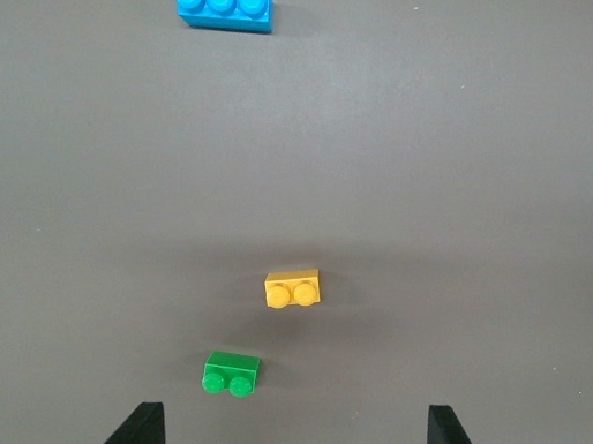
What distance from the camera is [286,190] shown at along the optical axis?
53.7cm

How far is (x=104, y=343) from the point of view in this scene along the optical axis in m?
0.574

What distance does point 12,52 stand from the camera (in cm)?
52.8

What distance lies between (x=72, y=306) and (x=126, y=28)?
0.336m

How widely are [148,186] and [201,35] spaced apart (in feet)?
0.597

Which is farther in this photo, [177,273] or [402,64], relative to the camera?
[177,273]

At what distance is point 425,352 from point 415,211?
0.602ft

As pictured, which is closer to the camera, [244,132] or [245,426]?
[244,132]

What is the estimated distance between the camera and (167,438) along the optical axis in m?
0.591

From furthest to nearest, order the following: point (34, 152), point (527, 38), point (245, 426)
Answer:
point (245, 426), point (34, 152), point (527, 38)

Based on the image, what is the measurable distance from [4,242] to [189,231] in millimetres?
225

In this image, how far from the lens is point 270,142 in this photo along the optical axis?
530 mm

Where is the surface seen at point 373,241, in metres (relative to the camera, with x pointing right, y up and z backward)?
(0.094, -0.024, -0.541)

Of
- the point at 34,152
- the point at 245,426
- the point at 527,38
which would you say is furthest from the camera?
the point at 245,426

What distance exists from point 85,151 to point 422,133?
1.291 ft

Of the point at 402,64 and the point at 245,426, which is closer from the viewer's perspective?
the point at 402,64

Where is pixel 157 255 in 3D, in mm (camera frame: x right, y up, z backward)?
(-168, -41, -555)

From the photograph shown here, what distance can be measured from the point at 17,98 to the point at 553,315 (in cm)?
69.5

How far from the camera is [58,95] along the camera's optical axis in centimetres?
53.2

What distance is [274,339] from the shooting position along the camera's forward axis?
22.22 inches

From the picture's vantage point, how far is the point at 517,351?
0.553 m

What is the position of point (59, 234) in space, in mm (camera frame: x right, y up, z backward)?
(-285, -16, -556)

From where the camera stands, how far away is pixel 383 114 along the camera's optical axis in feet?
1.706
